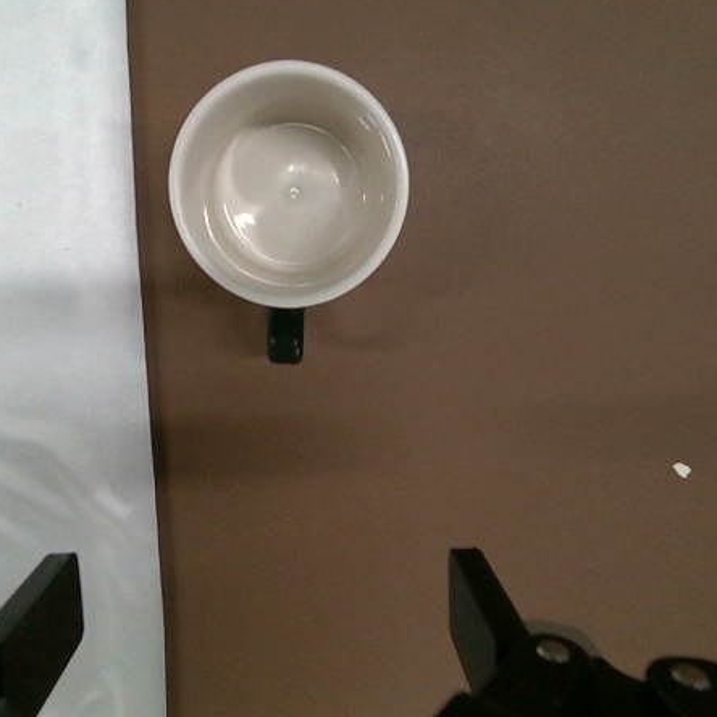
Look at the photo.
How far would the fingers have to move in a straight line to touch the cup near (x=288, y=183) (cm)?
21.6 centimetres
